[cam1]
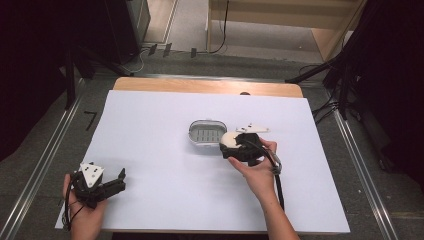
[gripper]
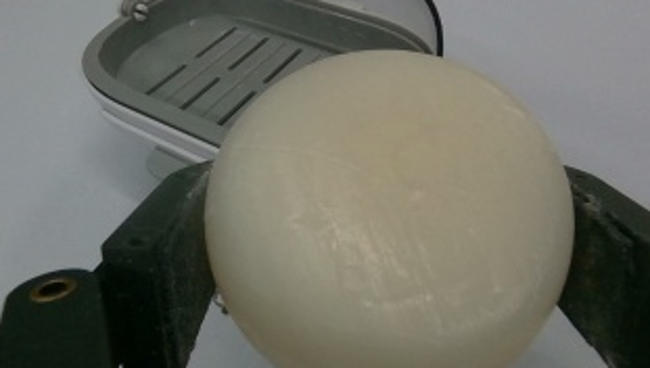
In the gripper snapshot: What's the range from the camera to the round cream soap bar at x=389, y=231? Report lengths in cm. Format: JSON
{"estimate_cm": 6.4}

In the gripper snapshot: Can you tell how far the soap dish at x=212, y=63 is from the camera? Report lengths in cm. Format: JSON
{"estimate_cm": 17.6}

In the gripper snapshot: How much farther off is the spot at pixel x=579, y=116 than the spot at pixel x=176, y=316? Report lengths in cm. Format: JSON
{"estimate_cm": 11.0}

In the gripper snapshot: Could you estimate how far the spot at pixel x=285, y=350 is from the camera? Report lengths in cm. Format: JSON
{"estimate_cm": 6.4}

